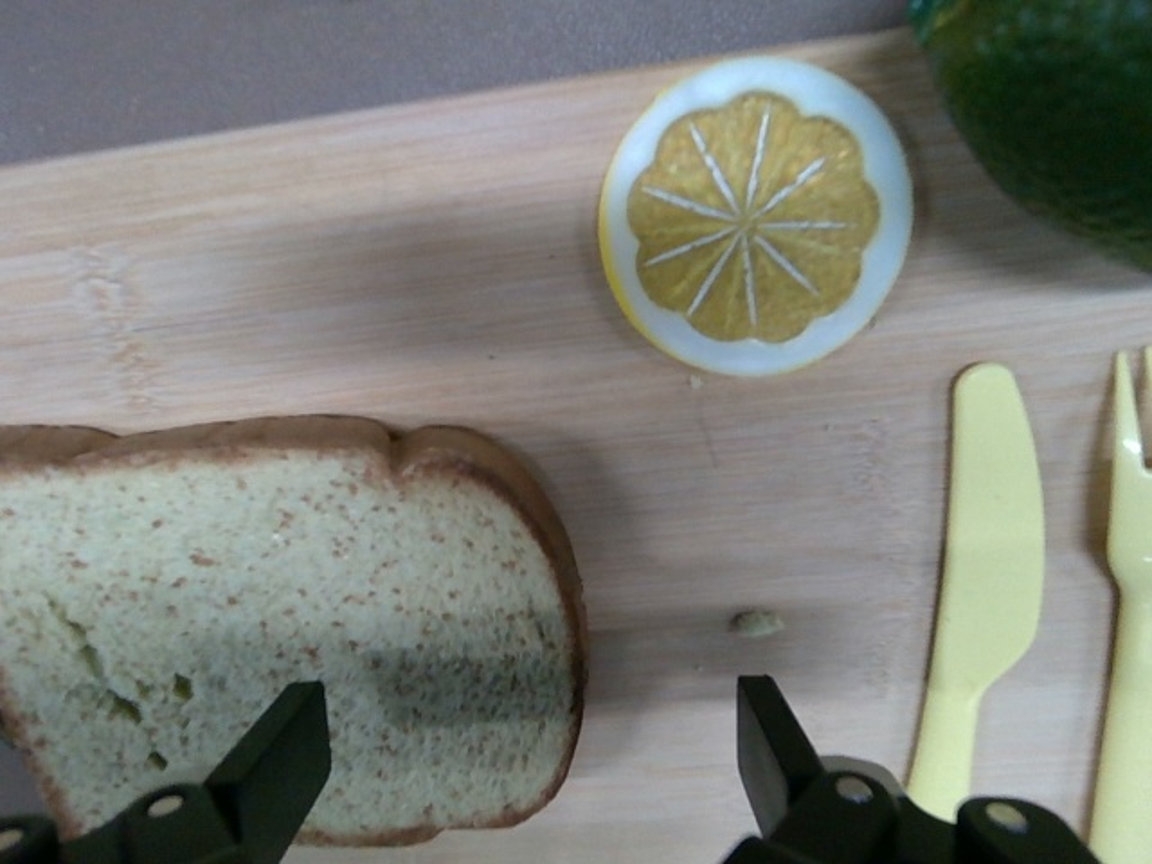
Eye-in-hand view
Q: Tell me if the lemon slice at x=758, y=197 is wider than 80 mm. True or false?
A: False.
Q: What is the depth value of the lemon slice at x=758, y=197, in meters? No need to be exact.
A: From the viewpoint of this photo, the lemon slice at x=758, y=197 is 0.13 m away.
